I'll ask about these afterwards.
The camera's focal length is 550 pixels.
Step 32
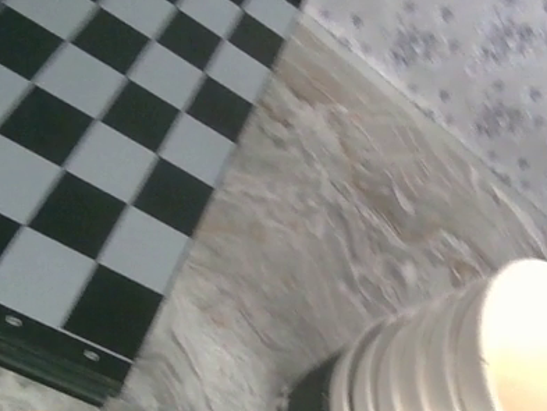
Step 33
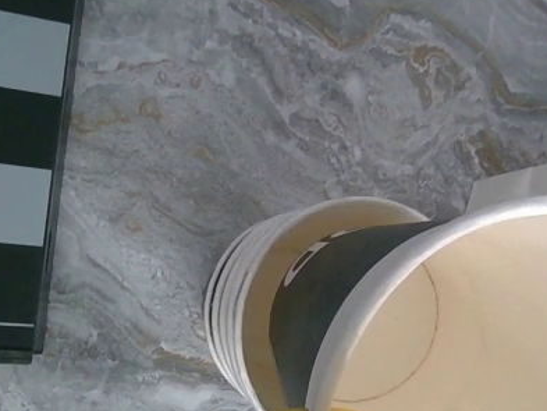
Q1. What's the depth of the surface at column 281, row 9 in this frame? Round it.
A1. 38cm

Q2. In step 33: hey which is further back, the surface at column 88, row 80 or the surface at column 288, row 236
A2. the surface at column 88, row 80

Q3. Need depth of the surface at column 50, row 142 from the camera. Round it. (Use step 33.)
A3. 29cm

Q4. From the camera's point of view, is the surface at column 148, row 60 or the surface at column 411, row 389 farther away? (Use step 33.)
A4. the surface at column 148, row 60

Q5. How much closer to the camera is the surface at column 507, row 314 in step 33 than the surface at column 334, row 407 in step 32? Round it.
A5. 11cm

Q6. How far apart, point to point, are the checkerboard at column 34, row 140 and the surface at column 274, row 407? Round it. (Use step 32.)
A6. 21cm

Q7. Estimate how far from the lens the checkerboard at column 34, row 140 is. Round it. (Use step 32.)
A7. 31cm

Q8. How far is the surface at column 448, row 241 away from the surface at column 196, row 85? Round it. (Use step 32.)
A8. 26cm

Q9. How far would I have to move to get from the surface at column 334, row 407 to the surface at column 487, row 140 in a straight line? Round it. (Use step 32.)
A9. 41cm

